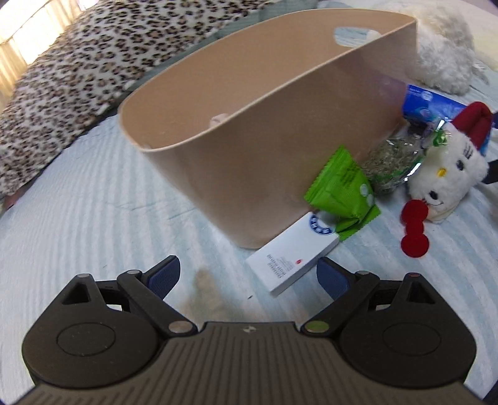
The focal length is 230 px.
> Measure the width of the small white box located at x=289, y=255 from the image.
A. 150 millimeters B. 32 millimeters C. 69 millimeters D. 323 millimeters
B.
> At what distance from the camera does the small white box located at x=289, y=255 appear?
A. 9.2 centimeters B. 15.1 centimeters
B.
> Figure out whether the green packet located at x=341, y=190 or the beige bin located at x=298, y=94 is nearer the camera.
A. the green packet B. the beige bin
B.
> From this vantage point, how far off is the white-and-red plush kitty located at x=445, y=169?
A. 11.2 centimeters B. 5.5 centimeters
A.
